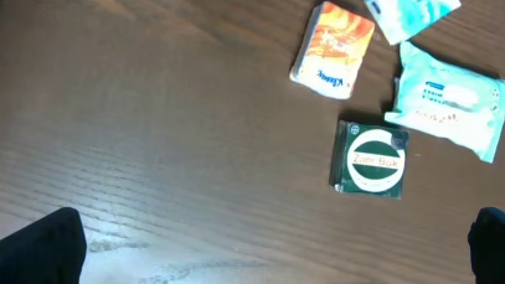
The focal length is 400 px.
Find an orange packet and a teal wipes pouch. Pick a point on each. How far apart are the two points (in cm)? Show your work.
Orange packet: at (338, 37), depth ≈ 35.1 cm
Teal wipes pouch: at (451, 101), depth ≈ 36.9 cm
Difference across the image ≈ 12.0 cm
Depth difference = 36.9 - 35.1 = 1.8 cm
Total distance = √(difference across the image² + depth difference²) = √(12.0² + 1.8²) = 12.1 cm
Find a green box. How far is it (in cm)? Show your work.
Location: (367, 160)
Edge pixels: (333, 155), (405, 164)
Size in the image = √((405 - 333)² + (164 - 155)²) = 73 px
True size ≈ 6.6 cm
Distance = focal length · true size / size in the image = 400 · 6.6 / 73 = 36.2 cm
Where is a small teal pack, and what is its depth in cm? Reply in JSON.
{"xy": [415, 0], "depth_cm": 36.8}
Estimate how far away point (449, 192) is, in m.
0.40
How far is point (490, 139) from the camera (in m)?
0.38
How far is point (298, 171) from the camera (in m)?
0.37
